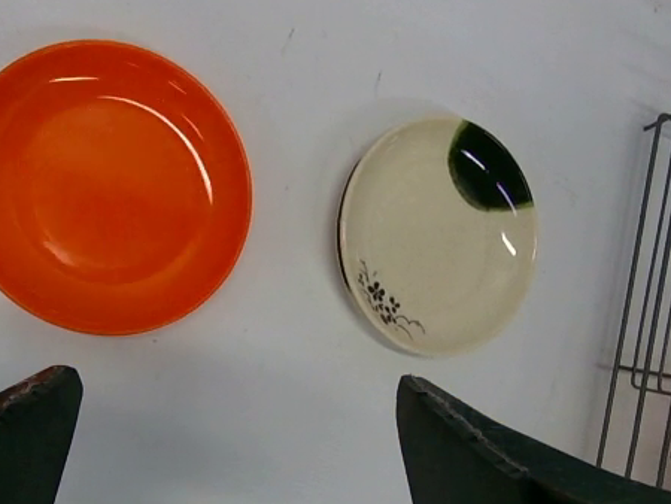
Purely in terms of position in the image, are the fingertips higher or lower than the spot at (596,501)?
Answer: higher
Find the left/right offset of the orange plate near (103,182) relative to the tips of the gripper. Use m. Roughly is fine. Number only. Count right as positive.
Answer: -0.08
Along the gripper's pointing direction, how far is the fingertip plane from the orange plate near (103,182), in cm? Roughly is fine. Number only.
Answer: 17
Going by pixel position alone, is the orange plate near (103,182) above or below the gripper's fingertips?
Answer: above
